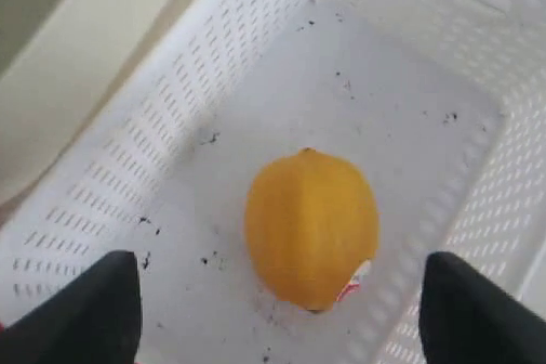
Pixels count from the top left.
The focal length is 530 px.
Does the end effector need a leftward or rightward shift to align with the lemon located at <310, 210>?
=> right
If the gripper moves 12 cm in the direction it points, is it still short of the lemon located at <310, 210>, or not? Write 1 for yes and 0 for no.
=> 0
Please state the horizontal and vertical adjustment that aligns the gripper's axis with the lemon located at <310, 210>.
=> right: 1.2 cm; down: 2.7 cm
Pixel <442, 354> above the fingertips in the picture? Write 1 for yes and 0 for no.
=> 0
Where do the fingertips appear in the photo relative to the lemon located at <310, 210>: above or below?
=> below
